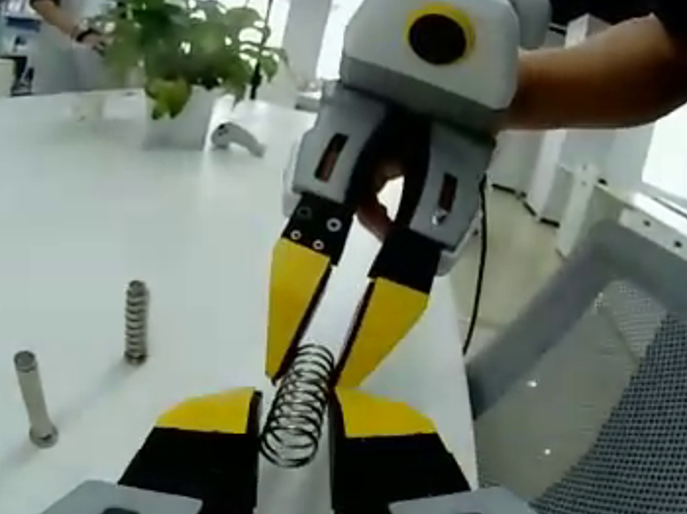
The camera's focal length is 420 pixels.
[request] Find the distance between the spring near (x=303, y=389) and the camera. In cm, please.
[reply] About 12.3 cm from the camera.
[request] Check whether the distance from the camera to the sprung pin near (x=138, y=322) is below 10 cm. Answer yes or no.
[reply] No
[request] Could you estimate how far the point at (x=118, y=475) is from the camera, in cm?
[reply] About 16.2 cm from the camera.
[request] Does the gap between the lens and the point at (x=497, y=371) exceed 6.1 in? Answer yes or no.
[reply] Yes
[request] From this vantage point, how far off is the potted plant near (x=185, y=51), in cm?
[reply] Somewhere near 66.7 cm.
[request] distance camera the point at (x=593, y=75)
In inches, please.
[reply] Somewhere near 10.1 in.
